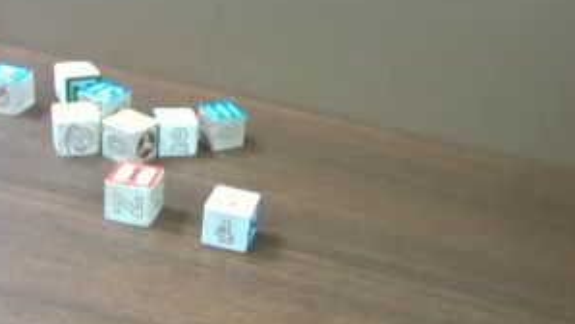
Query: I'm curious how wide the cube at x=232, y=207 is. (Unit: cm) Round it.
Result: Maybe 3 centimetres.
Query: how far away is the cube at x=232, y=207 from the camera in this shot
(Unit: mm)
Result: Somewhere near 398 millimetres.
